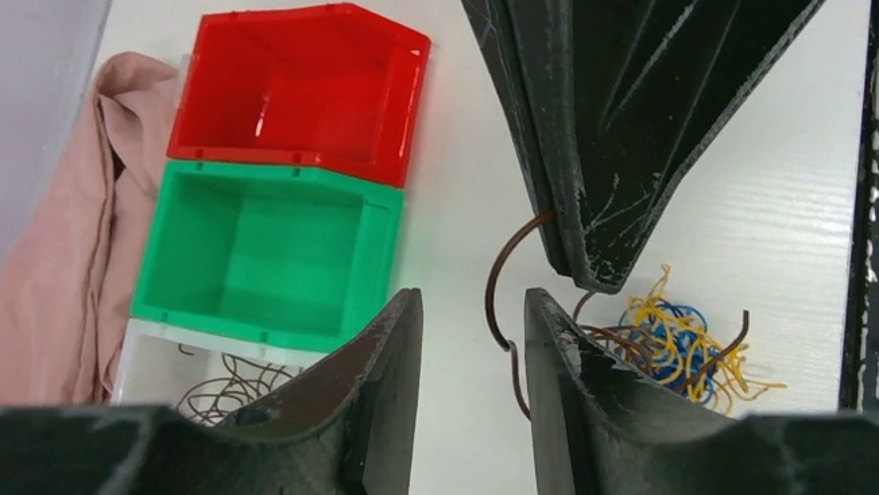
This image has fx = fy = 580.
Prompt: longest dimension the red plastic bin
(Unit: cm)
Response: Around 18.2 cm

Prompt: Need depth of the cloth from the camera. (Unit: cm)
Response: Around 45.5 cm

Prompt: What distance separates the red plastic bin from the camera (cm)?
Response: Around 50.6 cm

